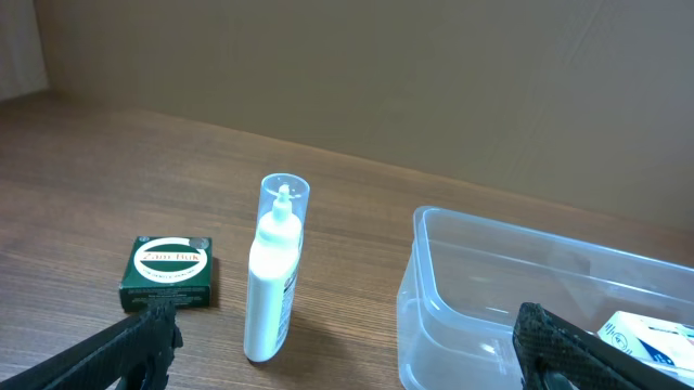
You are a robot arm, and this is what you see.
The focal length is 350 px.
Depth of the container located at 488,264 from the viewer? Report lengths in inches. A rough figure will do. 13 in.
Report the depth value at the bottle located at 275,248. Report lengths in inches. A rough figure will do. 8 in.
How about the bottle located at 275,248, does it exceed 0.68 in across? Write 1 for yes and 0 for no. 1
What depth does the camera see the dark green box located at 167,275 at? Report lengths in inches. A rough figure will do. 11 in.
